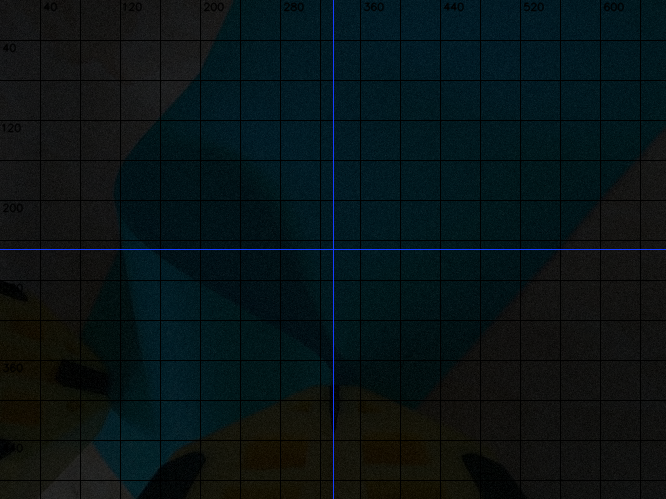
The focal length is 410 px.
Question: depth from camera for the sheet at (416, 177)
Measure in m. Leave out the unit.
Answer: 0.085

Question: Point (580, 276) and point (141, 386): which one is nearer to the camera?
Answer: point (580, 276)

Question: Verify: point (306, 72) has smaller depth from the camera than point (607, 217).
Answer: no

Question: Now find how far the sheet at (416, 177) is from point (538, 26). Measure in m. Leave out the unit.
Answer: 0.034

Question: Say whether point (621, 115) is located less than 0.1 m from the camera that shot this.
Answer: yes

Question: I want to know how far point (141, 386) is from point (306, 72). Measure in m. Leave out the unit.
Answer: 0.105

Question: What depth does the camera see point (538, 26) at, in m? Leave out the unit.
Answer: 0.074

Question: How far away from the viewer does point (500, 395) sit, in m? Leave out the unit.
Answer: 0.083

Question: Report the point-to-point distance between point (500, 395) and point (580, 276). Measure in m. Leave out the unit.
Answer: 0.029

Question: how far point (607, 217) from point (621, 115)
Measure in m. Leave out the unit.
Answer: 0.018

